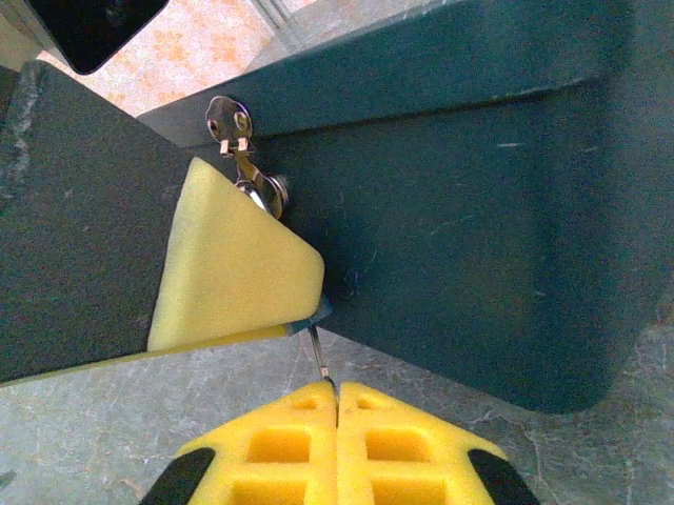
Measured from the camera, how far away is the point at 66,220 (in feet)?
0.222

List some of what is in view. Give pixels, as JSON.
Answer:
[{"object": "key", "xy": [318, 357]}]

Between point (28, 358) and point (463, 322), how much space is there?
0.075m

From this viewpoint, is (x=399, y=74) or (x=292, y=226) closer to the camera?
(x=399, y=74)

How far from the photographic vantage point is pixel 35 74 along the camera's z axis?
70 mm

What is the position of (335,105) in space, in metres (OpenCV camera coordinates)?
(-0.001, -0.028, 0.079)

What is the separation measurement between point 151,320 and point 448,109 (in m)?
0.061

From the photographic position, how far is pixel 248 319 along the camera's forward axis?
8.2 centimetres

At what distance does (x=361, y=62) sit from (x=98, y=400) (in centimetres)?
35.0

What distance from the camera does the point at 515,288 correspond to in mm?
72

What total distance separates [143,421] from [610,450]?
0.860 ft

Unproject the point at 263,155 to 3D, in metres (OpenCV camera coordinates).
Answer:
(-0.020, -0.024, 0.106)

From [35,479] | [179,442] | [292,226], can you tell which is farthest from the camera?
[35,479]

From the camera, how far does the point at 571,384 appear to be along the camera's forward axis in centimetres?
7.5

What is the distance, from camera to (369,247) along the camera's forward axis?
0.303ft

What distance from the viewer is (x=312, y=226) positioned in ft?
0.340

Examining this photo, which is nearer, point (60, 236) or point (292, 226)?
point (60, 236)

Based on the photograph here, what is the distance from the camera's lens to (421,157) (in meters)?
0.073
